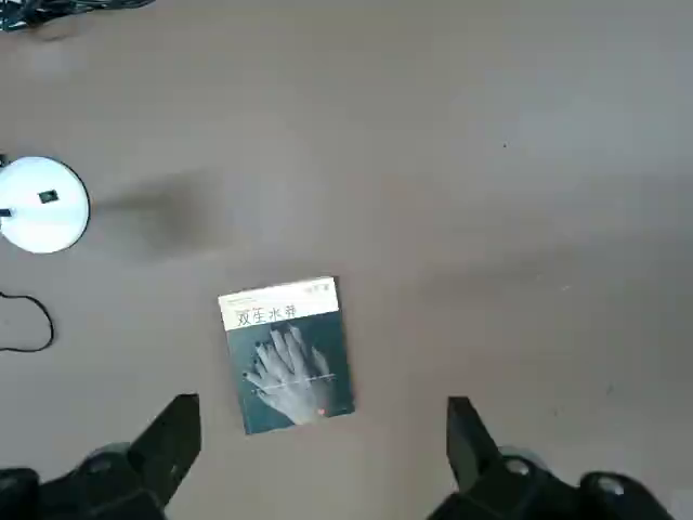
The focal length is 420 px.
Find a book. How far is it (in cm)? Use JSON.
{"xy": [285, 329], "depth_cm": 60.6}
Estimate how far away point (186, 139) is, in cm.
59.5
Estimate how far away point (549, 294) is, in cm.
60.8
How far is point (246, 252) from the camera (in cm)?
61.7
